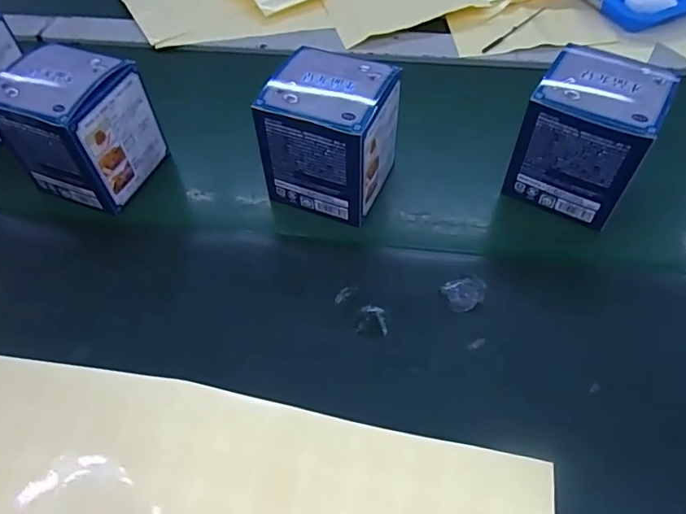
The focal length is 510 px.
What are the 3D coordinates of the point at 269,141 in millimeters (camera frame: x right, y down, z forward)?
(-53, -83, 364)

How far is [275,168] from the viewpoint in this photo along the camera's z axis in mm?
383

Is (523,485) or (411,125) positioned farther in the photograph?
(411,125)

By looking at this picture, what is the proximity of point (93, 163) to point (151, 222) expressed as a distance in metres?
0.07

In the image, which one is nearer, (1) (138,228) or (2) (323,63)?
(2) (323,63)

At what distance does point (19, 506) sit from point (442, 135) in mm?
508

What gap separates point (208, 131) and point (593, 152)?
460mm

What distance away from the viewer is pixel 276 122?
346 mm

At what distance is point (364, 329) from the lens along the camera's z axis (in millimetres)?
345

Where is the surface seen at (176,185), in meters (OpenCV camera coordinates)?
(-0.143, -0.062, 0.434)

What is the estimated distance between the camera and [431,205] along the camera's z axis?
24.30 inches

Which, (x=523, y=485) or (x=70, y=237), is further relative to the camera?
(x=70, y=237)

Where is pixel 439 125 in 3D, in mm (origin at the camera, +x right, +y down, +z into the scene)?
(109, -149, 576)

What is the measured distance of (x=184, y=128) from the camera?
62.6 cm

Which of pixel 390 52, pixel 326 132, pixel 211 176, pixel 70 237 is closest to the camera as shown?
pixel 326 132

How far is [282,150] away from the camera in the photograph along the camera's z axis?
366 mm

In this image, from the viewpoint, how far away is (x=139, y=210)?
1.391 feet

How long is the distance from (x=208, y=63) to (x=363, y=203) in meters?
0.34

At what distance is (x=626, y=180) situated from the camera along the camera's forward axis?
1.143ft

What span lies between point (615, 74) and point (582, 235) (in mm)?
120

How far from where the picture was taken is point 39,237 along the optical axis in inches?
16.49

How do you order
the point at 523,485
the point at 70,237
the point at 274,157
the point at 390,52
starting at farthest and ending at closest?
the point at 390,52
the point at 70,237
the point at 274,157
the point at 523,485

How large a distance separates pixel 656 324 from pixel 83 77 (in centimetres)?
44.8
